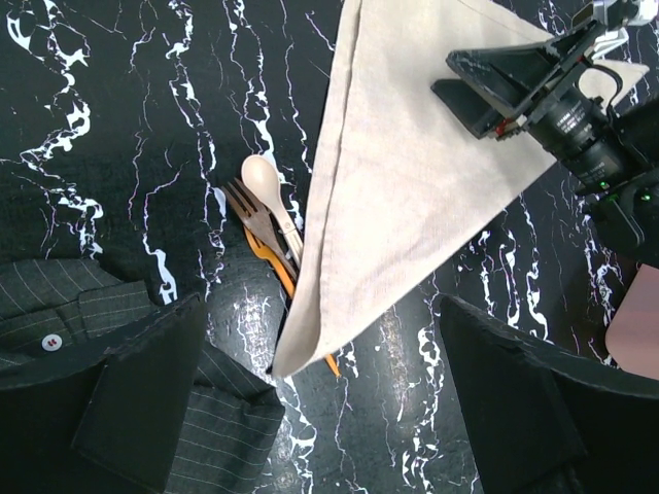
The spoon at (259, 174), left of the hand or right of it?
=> left
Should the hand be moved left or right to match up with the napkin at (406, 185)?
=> right
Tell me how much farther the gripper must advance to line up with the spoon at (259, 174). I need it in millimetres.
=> about 204 millimetres
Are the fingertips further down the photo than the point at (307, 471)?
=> no
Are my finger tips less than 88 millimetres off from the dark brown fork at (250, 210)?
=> no
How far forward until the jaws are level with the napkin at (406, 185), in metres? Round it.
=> about 0.25 metres
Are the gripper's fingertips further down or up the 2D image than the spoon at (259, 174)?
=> down
